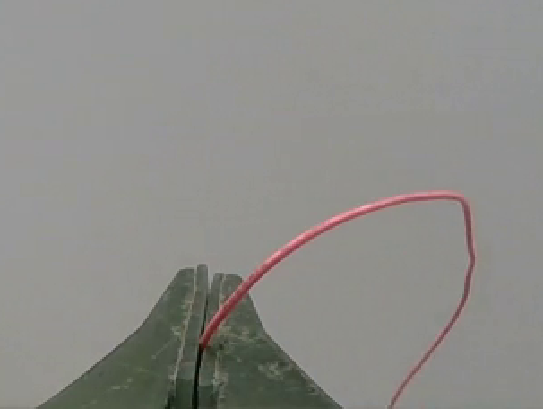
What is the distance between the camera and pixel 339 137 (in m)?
0.536

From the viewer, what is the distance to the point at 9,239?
0.548 metres

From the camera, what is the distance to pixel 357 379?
0.577 meters

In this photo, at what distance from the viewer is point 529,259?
1.841 ft

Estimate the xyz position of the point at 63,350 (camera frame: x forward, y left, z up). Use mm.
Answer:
(564, 170, -119)

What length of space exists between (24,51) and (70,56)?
3.6 centimetres

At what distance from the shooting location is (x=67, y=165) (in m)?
0.539

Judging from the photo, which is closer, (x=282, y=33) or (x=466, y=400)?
(x=282, y=33)

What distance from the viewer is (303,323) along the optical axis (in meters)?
0.569

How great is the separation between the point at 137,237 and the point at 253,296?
0.104 m

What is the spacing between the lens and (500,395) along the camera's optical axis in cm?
58.1

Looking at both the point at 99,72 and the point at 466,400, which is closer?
the point at 99,72

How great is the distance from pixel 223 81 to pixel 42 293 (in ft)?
0.729

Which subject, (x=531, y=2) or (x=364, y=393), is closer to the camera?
(x=531, y=2)

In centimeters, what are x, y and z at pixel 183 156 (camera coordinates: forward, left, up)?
(53.9, 6.8, 3.7)

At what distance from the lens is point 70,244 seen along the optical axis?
0.550m

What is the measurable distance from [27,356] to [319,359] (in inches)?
9.41

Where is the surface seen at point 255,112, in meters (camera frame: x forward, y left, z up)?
(0.532, 0.013, 0.070)

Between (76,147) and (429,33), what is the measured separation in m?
0.280

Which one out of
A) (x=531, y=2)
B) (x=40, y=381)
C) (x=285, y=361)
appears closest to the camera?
(x=285, y=361)

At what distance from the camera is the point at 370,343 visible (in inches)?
22.55

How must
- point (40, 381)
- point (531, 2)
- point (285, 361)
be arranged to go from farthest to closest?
1. point (40, 381)
2. point (531, 2)
3. point (285, 361)

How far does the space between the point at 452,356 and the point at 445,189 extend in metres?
0.138
